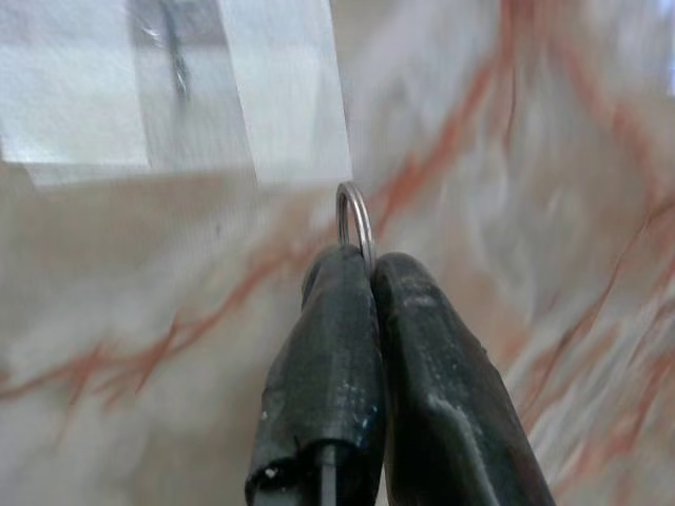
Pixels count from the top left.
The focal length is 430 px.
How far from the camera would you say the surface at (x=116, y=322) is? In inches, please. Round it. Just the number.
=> 5
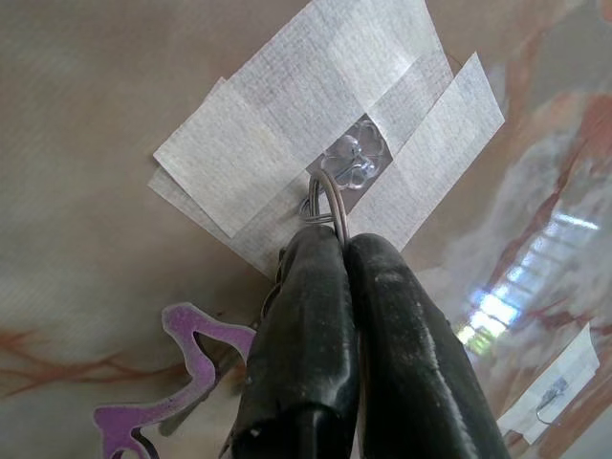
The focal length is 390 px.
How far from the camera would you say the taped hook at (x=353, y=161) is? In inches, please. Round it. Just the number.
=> 5
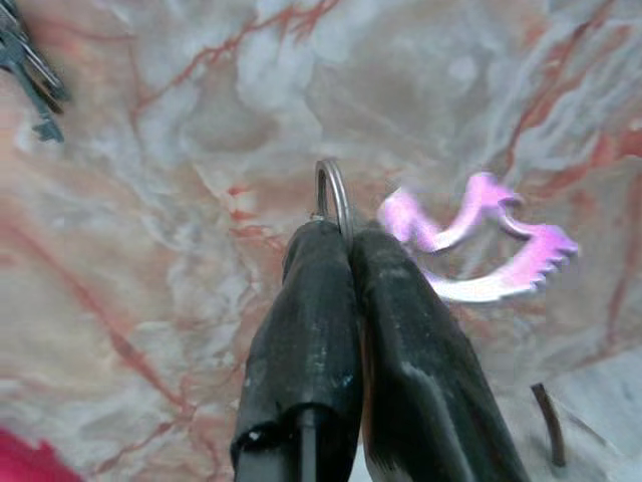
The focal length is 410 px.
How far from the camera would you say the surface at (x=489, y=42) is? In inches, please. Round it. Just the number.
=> 13
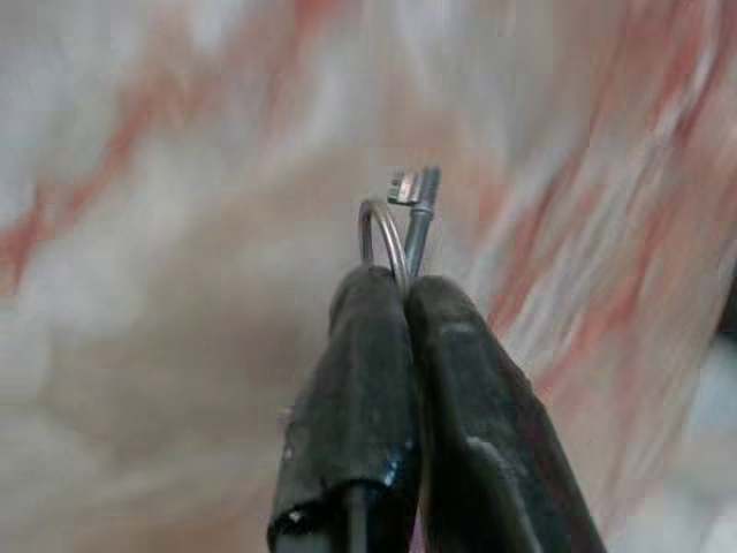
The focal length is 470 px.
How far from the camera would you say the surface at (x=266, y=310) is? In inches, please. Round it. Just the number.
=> 7
